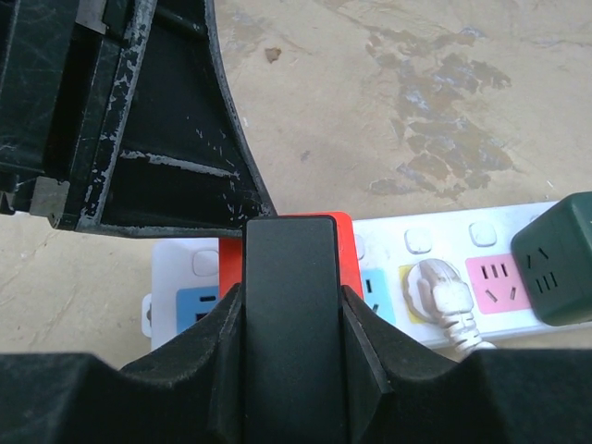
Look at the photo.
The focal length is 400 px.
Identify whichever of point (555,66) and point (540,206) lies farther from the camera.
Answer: Point (555,66).
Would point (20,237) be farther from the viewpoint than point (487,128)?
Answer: No.
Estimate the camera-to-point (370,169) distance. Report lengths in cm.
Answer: 29.4 centimeters.
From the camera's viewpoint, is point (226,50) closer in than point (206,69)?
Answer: No.
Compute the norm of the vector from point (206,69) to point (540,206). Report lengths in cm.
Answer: 22.9 centimeters.
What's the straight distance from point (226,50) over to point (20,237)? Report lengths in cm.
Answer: 20.8 centimeters.
